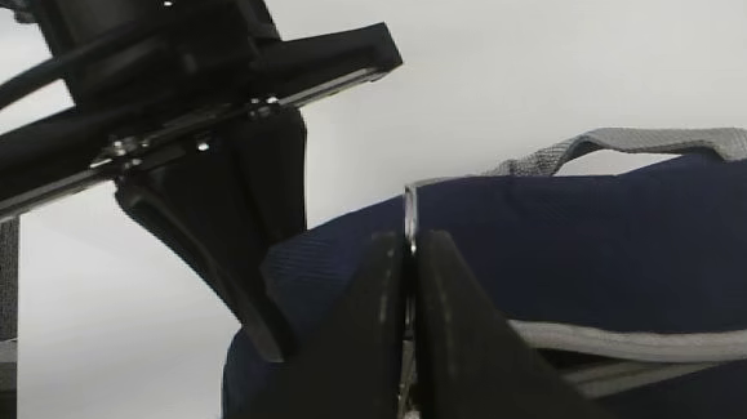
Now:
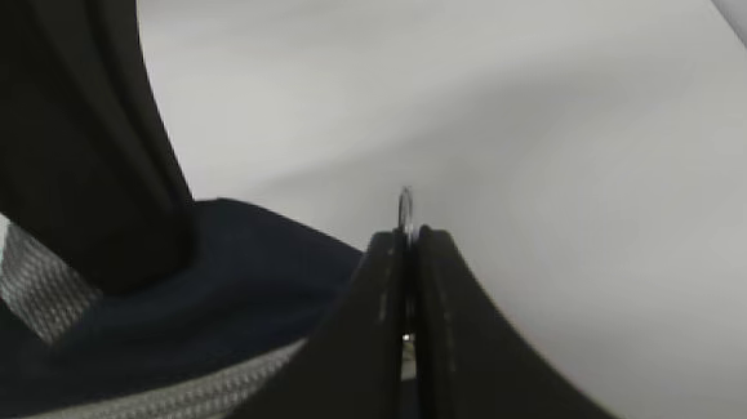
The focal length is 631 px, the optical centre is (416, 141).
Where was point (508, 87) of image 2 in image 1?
[656, 104]
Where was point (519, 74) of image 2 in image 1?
[664, 94]
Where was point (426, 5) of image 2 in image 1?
[575, 29]
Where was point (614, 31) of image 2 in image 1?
[740, 64]
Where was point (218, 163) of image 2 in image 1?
[410, 151]
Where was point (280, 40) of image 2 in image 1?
[450, 49]
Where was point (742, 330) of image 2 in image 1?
out of view
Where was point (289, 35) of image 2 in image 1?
[457, 45]
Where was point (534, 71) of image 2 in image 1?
[676, 92]
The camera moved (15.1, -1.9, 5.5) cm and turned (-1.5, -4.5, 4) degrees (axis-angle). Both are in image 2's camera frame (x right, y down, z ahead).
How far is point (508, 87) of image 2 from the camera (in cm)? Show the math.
In image 1: (656, 104)
Lens distortion: small
With the camera's turn undone = (656, 104) rotated by (1.5, 4.5, -4) degrees = (711, 67)
Disparity in x = 711 − 508 = 203 px
Pixels from centre = 711 − 416 = 295 px
Depth = (focal length × move right − pixels from centre × move ahead) / disparity = (631 × 15.1 − 295 × 5.5) / 203 = (9528.1 − 1622.5) / 203 = 7905.6 / 203 = 38.9 cm
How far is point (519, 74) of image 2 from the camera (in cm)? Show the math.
In image 1: (664, 94)
Lens distortion: small
With the camera's turn undone = (664, 94) rotated by (1.5, 4.5, -4) degrees = (719, 56)
Disparity in x = 719 − 519 = 200 px
Pixels from centre = 719 − 416 = 303 px
Depth = (focal length × move right − pixels from centre × move ahead) / disparity = (631 × 15.1 − 303 × 5.5) / 200 = (9528.1 − 1666.5) / 200 = 7861.6 / 200 = 39.3 cm
